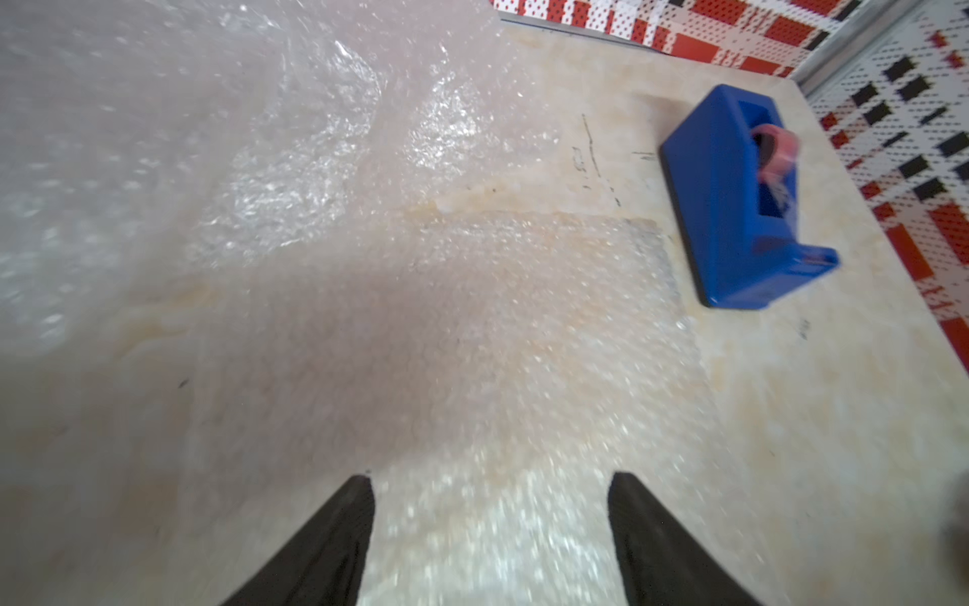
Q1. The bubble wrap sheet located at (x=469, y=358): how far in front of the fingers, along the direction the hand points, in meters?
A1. 0.100 m

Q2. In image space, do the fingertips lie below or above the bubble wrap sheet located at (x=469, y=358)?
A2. Below

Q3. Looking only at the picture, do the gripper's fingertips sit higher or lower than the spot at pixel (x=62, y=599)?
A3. Higher

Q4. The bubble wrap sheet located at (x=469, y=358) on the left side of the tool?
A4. Yes

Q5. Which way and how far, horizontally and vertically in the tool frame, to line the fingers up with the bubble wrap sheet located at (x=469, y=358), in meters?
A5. Left 0.011 m; down 0.030 m

